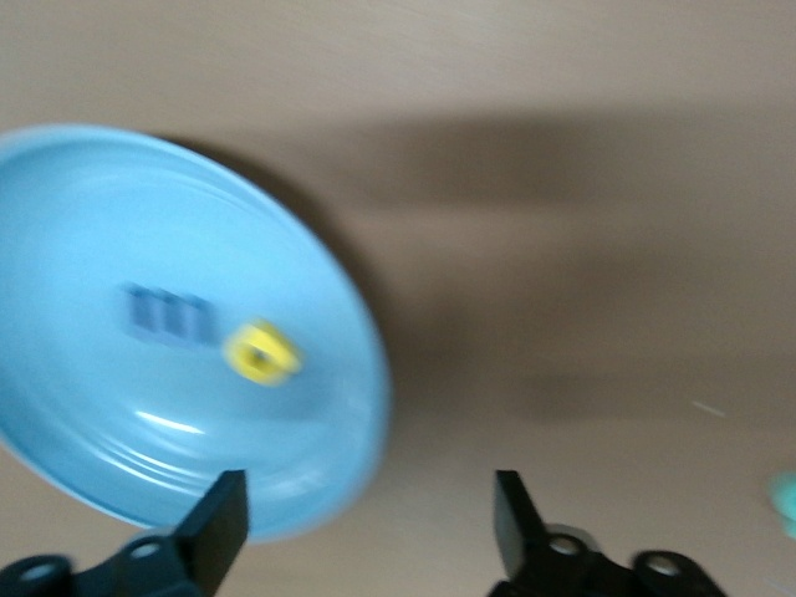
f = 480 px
Seen from the wrist camera, the blue plate near (75, 187) is offset from the fingertips by 12 cm to the left.
In the camera picture, the vertical way to aim at the blue plate near (75, 187) is up.
Only counting the approach direction, the blue plate near (75, 187) is forward of the fingertip plane by 3 cm.
